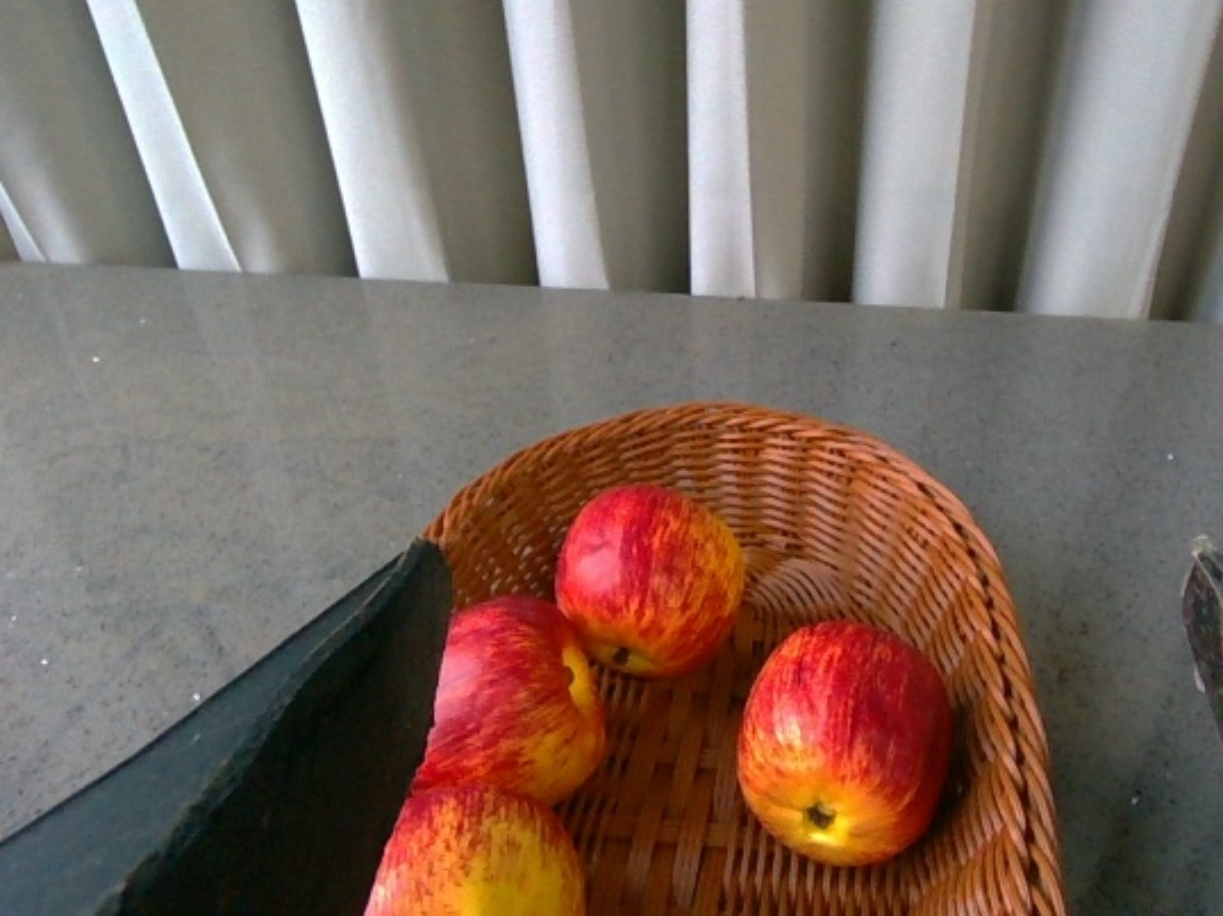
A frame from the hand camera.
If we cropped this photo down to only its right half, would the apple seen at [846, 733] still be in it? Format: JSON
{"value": "yes"}

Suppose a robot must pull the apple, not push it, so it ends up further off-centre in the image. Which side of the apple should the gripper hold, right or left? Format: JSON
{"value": "right"}

